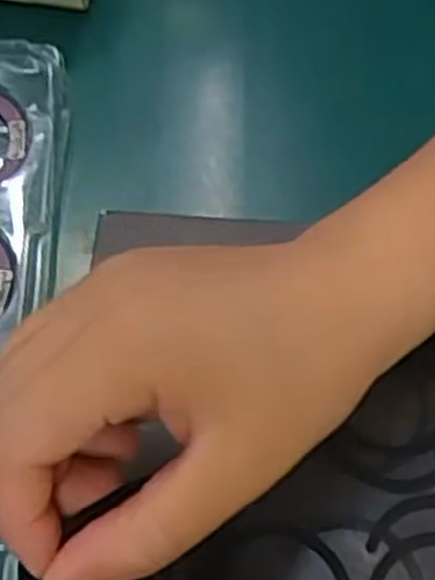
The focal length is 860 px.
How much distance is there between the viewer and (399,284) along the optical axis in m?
0.245

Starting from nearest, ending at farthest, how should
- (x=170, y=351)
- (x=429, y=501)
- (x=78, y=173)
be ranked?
(x=170, y=351), (x=429, y=501), (x=78, y=173)

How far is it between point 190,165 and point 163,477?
0.635ft

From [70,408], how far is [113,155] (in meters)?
0.194

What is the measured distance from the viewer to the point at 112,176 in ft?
1.217

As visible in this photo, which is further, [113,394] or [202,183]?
[202,183]

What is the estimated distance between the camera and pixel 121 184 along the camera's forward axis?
371mm

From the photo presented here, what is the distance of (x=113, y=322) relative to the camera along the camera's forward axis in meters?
0.209

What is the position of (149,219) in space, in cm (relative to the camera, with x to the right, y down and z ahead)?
(-2.9, -3.0, 36.5)

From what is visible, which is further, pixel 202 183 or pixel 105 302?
pixel 202 183

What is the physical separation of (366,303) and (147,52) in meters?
0.221

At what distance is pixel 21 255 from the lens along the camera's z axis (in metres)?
0.349

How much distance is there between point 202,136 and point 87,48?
0.071 m

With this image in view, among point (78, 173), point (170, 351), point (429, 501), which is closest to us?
point (170, 351)

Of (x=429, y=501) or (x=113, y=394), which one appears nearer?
(x=113, y=394)

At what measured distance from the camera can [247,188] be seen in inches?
14.73

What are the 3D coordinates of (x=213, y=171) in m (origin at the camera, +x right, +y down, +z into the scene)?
(-0.002, -0.052, 0.378)

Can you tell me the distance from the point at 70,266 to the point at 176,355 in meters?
0.166

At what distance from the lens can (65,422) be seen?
0.203m

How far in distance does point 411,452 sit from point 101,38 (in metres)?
0.237

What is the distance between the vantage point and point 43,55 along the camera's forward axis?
38.7 cm

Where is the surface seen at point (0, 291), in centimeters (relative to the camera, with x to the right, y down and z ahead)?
(-8.4, 0.0, 34.0)

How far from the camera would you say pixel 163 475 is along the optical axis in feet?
0.708
